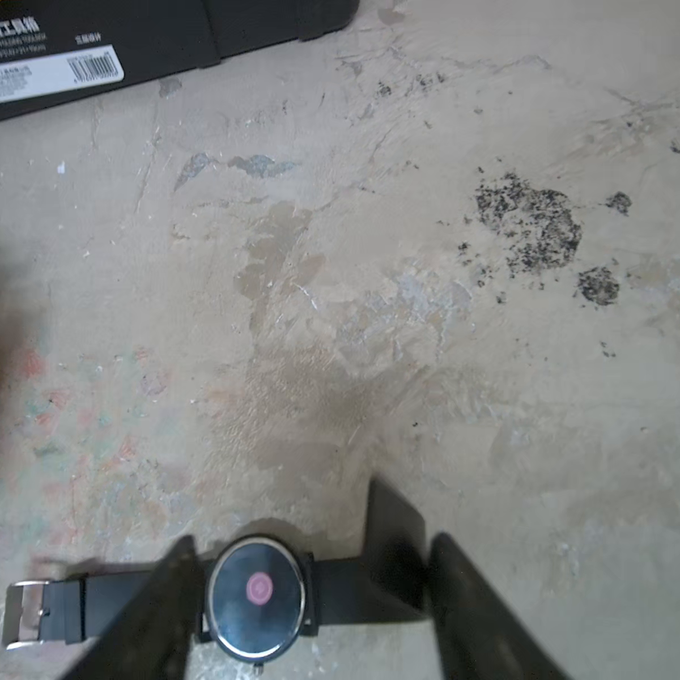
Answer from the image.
How much up or down, in gripper terms, separates the jaws' aim from the buckle located at (24,610) (millimetres)? Just the number. Positive means down. -> +80
Which way is the buckle located at (24,610) from the gripper, left or right? -> left
The buckle located at (24,610): still ahead of the fingertips after they advance 60 mm in the direction they face? -> no
